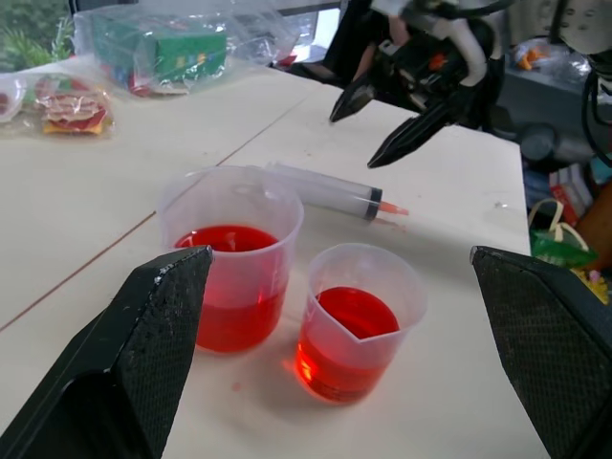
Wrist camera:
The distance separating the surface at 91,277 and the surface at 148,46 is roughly 15 inches.
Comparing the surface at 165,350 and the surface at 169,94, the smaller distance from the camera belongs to the surface at 165,350.
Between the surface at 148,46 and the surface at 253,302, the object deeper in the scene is the surface at 148,46.
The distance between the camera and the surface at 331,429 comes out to 10 inches.
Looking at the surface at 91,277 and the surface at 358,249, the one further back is the surface at 91,277.
